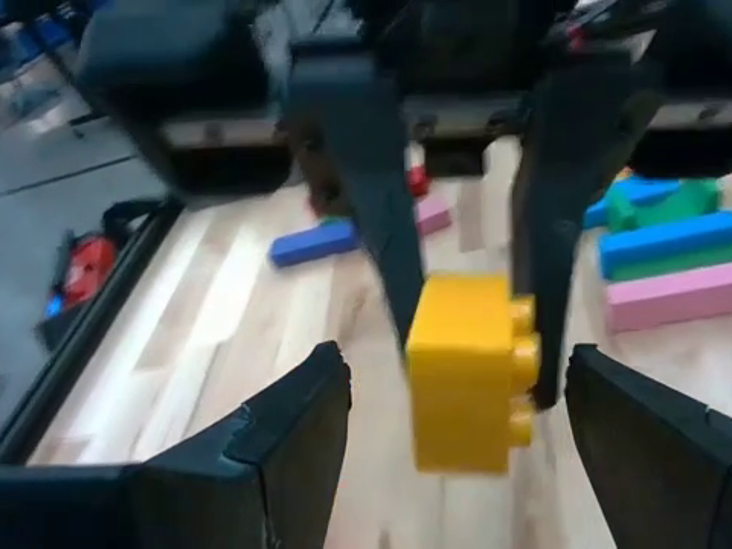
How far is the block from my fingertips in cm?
2 cm
